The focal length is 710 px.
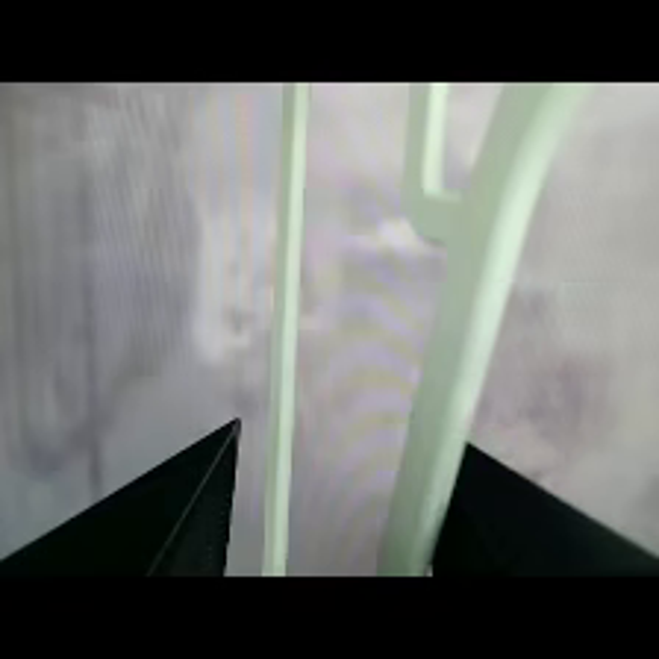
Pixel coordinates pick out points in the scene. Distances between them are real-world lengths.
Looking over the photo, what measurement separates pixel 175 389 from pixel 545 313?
113mm

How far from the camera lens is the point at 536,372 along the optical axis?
19.5 centimetres

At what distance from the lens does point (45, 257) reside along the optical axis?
8.92 inches

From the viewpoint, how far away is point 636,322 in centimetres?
18.7

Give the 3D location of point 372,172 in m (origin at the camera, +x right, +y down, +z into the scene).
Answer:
(0.018, -0.047, 0.198)

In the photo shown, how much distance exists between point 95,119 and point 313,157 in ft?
0.227

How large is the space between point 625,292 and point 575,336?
0.056 ft

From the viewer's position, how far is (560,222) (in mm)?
189

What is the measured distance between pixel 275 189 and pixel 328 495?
0.305ft

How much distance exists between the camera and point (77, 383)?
230 mm

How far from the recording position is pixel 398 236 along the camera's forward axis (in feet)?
0.653

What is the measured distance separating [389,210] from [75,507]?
0.145 meters

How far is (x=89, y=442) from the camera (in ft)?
0.766

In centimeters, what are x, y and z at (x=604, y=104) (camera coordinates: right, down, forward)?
(7.6, -6.1, 18.1)

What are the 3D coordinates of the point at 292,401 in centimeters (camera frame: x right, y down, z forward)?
(-0.4, 1.8, 21.4)

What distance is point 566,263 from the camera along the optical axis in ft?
0.624

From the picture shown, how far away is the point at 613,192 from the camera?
18.4cm

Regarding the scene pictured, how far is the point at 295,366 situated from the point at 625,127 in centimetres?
10.9
